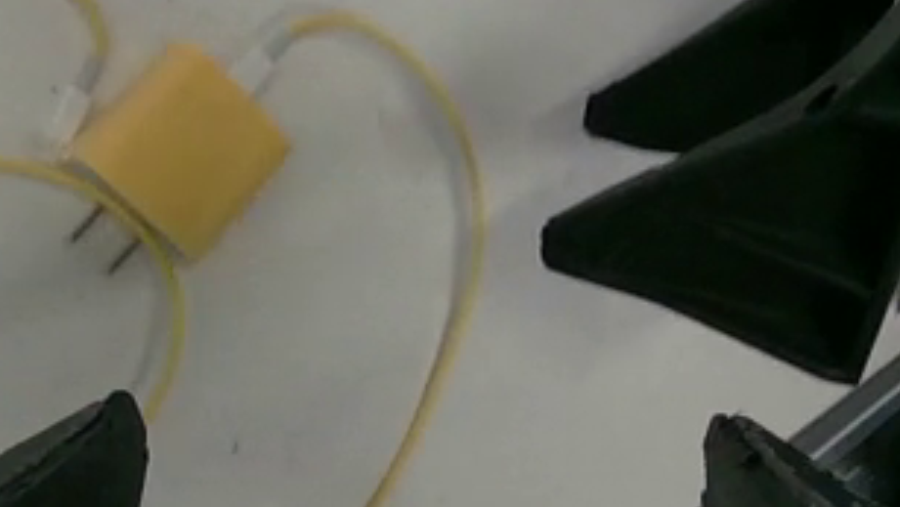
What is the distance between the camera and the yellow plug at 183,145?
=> Around 28.9 cm.
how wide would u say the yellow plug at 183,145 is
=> About 4.0 cm, judging by the image.
